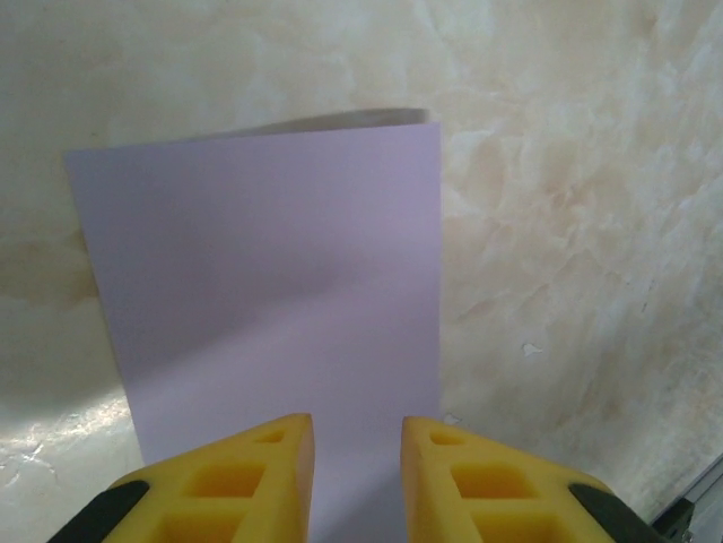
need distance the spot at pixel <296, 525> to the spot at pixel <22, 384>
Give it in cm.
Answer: 6.6 centimeters
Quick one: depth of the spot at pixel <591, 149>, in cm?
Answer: 19.3 centimeters
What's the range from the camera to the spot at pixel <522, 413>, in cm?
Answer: 21.4 centimeters
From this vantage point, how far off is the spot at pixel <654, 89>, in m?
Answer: 0.211 meters
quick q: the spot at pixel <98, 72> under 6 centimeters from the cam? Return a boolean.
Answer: false
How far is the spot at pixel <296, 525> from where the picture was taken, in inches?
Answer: 2.9 inches
